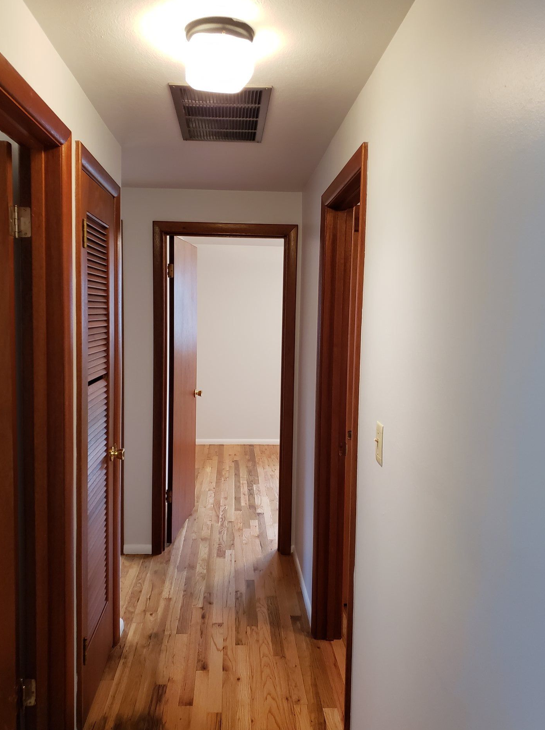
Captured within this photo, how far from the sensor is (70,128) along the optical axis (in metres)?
1.77

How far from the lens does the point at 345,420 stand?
8.36 ft

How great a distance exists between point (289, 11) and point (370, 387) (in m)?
1.01

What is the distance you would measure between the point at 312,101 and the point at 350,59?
13.1 inches

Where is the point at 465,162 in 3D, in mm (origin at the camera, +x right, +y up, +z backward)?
(343, 360, -1002)

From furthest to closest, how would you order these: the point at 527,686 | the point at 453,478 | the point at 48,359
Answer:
the point at 48,359 > the point at 453,478 > the point at 527,686

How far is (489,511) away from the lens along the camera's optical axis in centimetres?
87

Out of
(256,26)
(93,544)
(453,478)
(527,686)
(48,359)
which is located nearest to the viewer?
(527,686)

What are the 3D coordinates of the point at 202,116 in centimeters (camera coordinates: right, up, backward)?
(-26, 91, -206)

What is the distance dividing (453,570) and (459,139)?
788mm

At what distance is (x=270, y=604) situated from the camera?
2.90m

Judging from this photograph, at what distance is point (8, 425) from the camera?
158 cm

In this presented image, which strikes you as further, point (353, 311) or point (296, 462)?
point (296, 462)

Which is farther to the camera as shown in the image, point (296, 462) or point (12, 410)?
point (296, 462)

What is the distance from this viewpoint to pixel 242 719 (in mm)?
2057

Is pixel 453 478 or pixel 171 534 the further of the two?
pixel 171 534

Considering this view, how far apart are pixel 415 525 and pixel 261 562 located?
235 cm

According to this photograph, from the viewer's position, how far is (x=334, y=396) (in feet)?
8.28

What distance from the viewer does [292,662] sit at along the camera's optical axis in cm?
242

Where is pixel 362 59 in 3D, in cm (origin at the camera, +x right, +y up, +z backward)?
(25, 86, -159)

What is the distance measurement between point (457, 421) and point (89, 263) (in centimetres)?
148

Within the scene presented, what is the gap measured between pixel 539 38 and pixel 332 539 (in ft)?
7.20

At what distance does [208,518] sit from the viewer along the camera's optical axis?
409 centimetres
